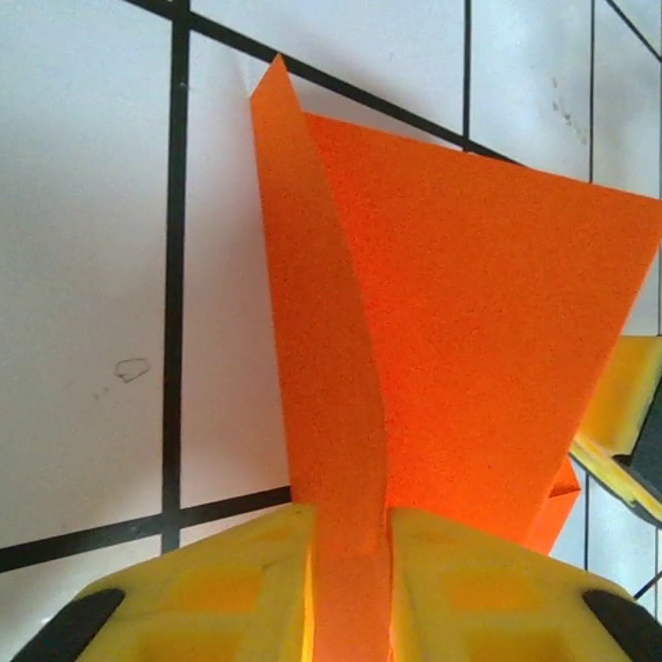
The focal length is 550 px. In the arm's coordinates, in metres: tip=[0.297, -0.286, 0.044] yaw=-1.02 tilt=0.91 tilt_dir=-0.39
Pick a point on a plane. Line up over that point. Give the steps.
Plane: pixel (326, 345)
Where the gripper would land: (237, 495)
Offset right in the image: about 0.008 m
Offset up in the image: about 0.033 m
Image right, in the arm's axes = (cos(yaw), sin(yaw)) = (cos(-1.02), sin(-1.02)) = (0.523, -0.852)
Image up, in the arm's axes = (-sin(yaw), cos(yaw)) = (0.852, 0.523)
Move = offset right * image right + offset up * image up = 0.008 * (0.523, -0.852) + 0.033 * (0.852, 0.523) = (0.032, 0.010) m
New position = tip + move = (0.297, -0.286) + (0.032, 0.010) = (0.329, -0.276) m
Length of the move = sqrt(0.032^2 + 0.010^2) = 0.034 m
Already lined up (within 0.02 m)? 0.034 >= 0.02, so no
